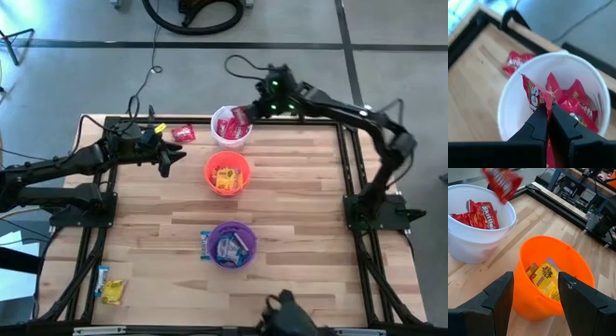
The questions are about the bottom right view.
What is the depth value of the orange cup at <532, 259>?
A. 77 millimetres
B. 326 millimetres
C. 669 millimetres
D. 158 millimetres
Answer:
B
